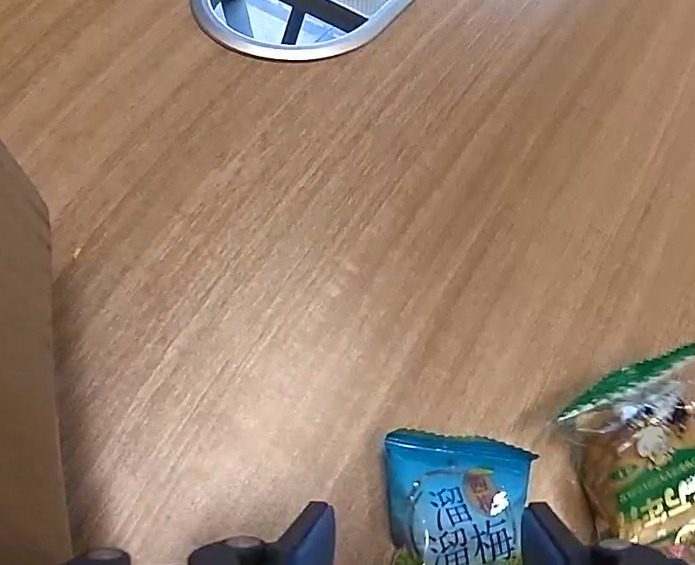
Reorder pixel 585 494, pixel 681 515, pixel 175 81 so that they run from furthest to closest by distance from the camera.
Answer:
1. pixel 175 81
2. pixel 585 494
3. pixel 681 515

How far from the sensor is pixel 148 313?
196 millimetres

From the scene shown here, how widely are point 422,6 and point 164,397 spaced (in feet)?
0.657

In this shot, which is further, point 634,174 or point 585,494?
point 634,174

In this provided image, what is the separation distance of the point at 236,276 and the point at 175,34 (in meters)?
0.116

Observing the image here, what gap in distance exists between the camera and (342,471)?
0.184 m

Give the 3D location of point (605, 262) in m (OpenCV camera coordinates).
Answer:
(0.097, -0.009, 0.225)

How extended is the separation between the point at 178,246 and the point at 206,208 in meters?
0.017

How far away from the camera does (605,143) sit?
24.9 cm

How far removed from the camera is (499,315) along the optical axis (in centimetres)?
21.0

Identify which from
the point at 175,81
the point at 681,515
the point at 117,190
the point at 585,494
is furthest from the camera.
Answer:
the point at 175,81

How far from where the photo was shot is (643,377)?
18.7 cm

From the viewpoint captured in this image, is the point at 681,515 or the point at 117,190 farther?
the point at 117,190

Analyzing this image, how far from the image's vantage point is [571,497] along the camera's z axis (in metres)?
0.187

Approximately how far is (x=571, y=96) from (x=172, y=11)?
6.95 inches

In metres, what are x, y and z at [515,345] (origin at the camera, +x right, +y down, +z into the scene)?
(0.056, 0.021, 0.207)

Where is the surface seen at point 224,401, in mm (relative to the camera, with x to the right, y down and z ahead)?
(-38, 35, 188)

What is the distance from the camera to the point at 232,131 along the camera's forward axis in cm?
22.7

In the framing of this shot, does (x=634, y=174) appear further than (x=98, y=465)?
Yes

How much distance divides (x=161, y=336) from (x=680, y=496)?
0.563 ft

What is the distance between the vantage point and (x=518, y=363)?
0.671 feet

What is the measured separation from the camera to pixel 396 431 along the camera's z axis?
0.177 metres

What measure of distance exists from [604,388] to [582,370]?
0.020 m
